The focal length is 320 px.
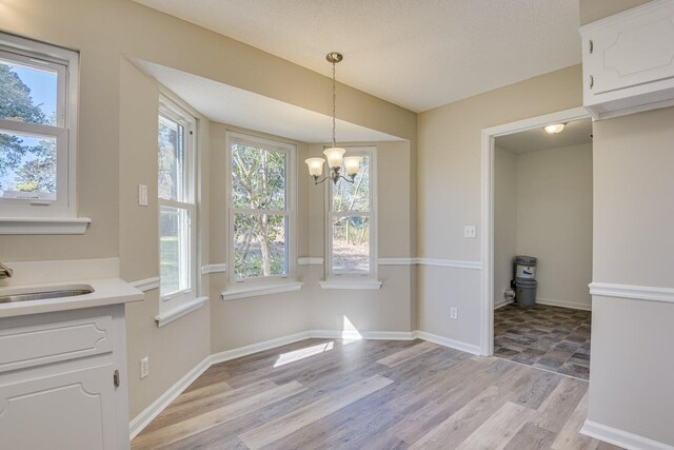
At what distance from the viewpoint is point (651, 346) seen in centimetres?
177

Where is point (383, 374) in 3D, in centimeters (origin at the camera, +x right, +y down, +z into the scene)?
(40, 127, 275)

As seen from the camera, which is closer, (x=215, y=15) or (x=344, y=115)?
(x=215, y=15)

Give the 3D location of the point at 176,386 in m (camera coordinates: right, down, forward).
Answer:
(-1.19, 1.20, 2.41)

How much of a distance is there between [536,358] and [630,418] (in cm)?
129

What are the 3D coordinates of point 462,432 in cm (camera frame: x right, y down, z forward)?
(77, 127, 199)

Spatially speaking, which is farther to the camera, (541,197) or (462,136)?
(541,197)

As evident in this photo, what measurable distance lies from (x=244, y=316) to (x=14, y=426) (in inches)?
81.2

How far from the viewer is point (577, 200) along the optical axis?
4.92 m

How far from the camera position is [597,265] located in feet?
6.38

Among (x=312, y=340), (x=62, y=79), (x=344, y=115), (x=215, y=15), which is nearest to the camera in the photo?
(x=62, y=79)

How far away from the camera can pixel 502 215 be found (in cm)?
516

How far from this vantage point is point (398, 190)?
3652 millimetres

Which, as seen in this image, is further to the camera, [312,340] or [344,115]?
[312,340]

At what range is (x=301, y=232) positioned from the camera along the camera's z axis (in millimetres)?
3617

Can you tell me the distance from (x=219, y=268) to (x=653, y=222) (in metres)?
3.09

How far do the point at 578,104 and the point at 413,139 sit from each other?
5.02 ft

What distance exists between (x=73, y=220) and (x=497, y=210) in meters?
5.12

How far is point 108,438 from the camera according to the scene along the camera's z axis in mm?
1284

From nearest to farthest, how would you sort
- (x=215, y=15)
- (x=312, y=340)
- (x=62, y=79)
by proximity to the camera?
1. (x=62, y=79)
2. (x=215, y=15)
3. (x=312, y=340)

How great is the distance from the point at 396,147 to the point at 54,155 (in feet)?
9.70

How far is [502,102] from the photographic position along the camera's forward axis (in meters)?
3.07

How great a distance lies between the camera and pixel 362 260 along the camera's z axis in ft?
12.2
